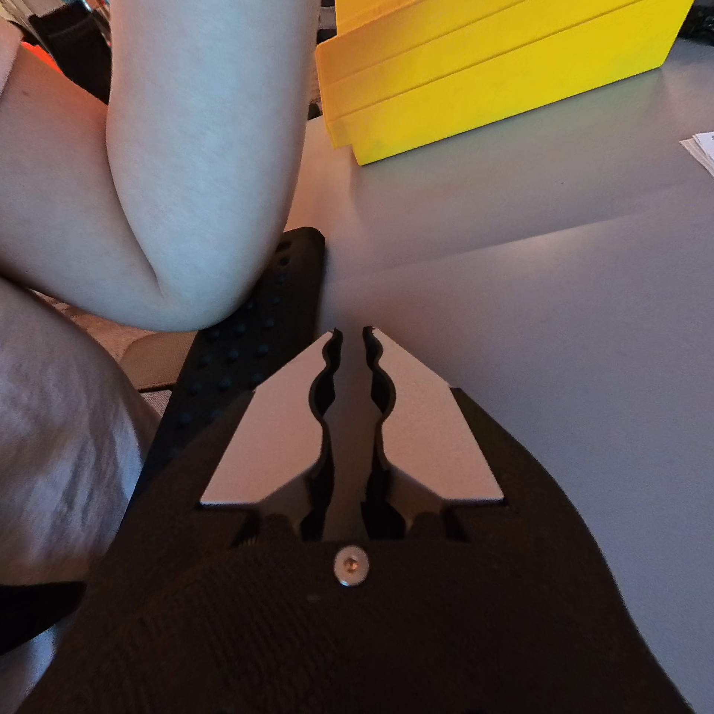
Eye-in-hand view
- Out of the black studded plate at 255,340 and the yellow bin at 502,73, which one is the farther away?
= yellow bin
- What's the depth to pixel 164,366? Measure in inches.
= 15.3
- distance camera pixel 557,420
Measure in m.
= 0.140
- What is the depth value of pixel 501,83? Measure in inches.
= 10.1
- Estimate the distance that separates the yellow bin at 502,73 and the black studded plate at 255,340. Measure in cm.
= 30.0
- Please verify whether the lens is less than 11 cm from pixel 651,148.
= No.
